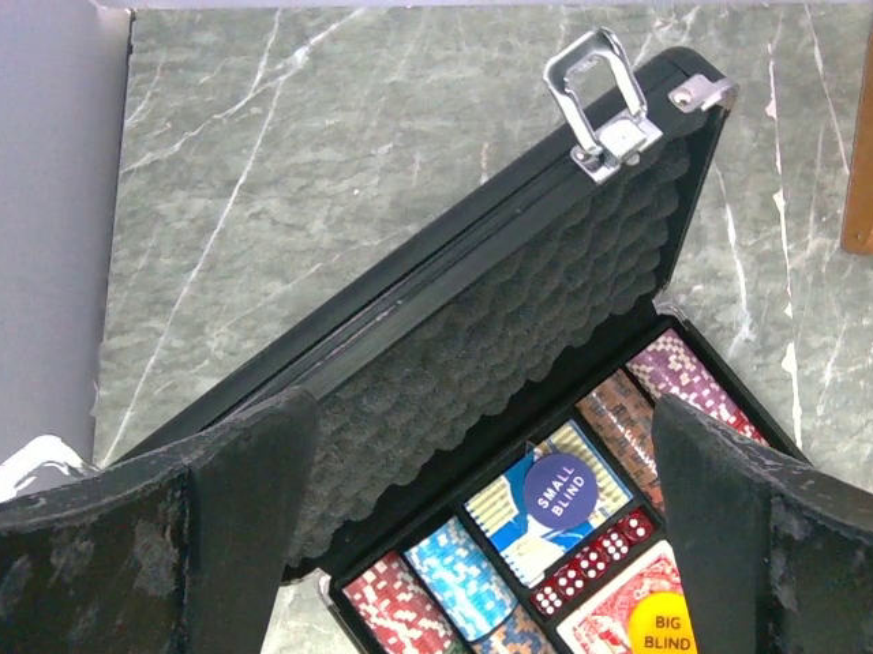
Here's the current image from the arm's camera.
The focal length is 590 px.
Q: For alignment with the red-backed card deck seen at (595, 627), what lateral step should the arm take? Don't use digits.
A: six centimetres to the right
